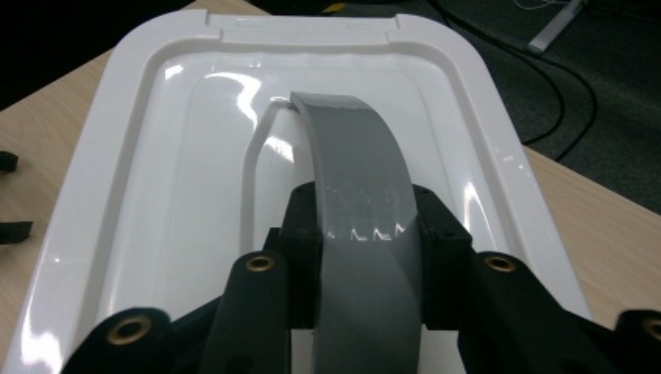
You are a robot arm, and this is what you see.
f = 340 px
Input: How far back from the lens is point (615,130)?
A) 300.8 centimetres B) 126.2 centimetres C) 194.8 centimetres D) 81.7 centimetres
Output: B) 126.2 centimetres
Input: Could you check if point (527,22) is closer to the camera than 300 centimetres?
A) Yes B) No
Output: A) Yes
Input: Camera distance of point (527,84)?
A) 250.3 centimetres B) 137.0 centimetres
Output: B) 137.0 centimetres
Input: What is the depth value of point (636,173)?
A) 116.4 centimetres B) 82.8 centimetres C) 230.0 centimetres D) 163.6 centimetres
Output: A) 116.4 centimetres
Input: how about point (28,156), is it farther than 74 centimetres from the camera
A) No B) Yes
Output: A) No
